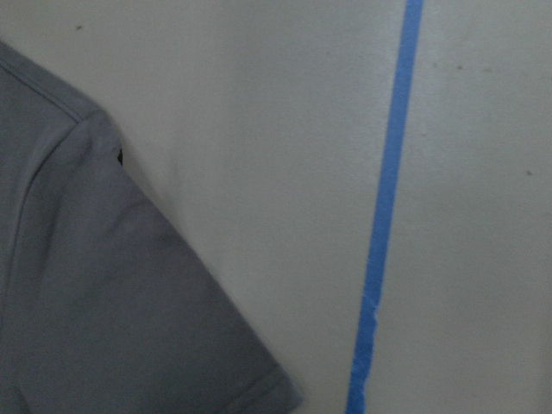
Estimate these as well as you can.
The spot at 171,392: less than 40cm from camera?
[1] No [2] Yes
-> [2]
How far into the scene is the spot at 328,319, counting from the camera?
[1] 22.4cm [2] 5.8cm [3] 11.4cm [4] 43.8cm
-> [1]
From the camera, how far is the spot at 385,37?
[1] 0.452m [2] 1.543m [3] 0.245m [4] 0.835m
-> [3]
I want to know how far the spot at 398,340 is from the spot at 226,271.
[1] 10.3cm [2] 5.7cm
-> [1]
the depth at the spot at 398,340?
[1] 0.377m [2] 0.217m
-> [2]
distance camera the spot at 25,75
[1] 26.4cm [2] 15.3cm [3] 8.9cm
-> [1]
